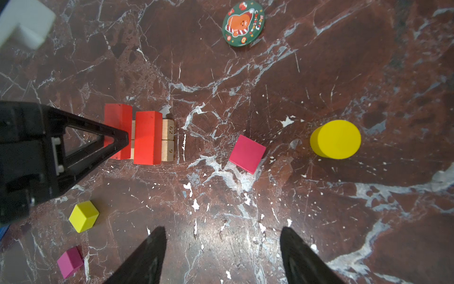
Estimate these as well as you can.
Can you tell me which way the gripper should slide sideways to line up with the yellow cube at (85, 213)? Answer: left
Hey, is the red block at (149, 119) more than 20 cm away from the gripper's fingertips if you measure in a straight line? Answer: No.
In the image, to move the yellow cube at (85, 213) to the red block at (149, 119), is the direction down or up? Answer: up
